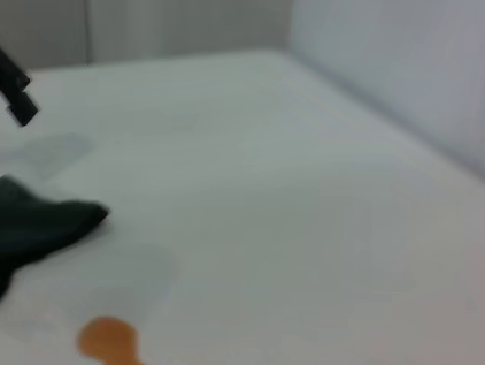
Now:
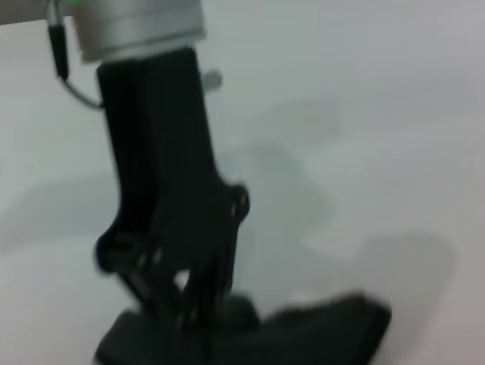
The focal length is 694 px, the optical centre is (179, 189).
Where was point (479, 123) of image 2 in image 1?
[303, 151]
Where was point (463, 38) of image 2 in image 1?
[291, 93]
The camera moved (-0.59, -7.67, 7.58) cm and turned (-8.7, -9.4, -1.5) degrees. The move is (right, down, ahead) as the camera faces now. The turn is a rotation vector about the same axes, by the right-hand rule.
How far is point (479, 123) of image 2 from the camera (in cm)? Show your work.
Match in image 1: (303, 151)
Lens distortion: small
Without the rotation = (303, 151) rotated by (8.7, 9.4, 1.5) degrees = (432, 44)
Parallax in y = 44 - 123 = -79 px
Pixels from centre = 44 - 189 = -145 px
Depth = (focal length · move down - pixels from centre · move ahead) / parallax = (694 · (-7.67) - (-145) · 7.58) / (-79) = (-5322.98 - (-1099.1)) / (-79) = -4223.88 / (-79) = 53.5 cm
